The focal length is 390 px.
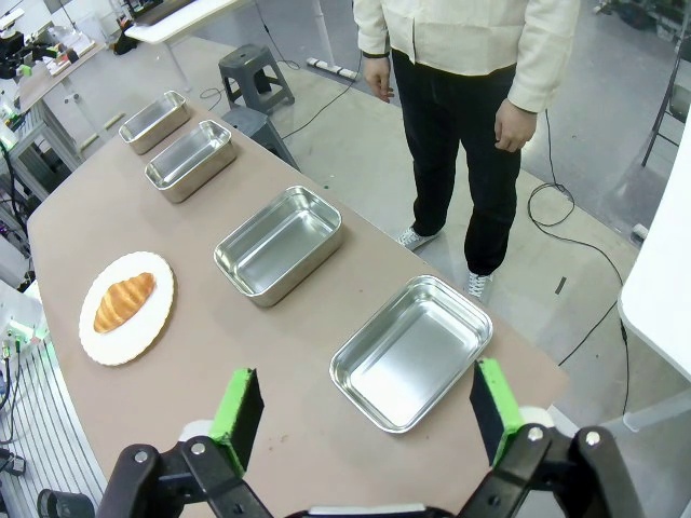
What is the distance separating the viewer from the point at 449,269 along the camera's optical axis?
1536 mm

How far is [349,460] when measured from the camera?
0.441 m

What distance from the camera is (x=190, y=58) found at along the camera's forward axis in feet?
10.275

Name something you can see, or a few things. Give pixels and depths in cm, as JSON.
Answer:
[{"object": "croissant", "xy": [122, 301], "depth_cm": 59.0}]

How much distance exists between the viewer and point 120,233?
0.729 m

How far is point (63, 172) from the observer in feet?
6.742

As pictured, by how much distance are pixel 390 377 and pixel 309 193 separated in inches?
12.04

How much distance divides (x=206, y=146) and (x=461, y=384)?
2.320 feet

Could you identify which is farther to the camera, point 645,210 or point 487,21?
point 645,210

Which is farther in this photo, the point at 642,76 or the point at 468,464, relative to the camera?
the point at 642,76

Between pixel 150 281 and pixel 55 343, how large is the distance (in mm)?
273

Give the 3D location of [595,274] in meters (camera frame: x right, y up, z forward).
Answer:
(1.034, -0.032, 1.396)

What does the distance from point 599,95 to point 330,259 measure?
2.373 m

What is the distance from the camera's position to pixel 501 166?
0.955 metres

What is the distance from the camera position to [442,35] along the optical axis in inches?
25.97

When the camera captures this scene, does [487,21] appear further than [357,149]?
No

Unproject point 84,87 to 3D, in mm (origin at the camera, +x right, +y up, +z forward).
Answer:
(-3033, 2077, 3479)

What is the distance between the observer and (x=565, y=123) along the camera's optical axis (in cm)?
185.9
